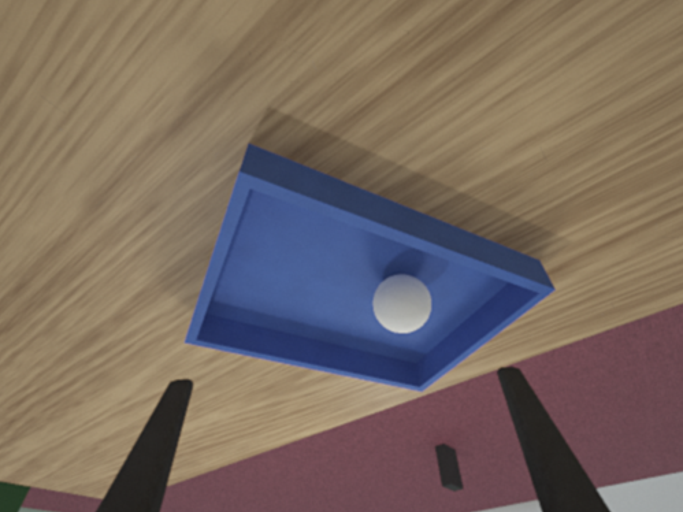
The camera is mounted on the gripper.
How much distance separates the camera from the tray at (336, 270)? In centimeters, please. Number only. 26.3
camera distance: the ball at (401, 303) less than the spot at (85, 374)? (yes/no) yes
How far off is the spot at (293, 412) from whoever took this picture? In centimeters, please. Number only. 43.2
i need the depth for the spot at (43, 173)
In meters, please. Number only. 0.212
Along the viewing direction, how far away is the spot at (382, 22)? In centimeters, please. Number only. 16.2
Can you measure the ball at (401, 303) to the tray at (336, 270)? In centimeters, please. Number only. 5.3
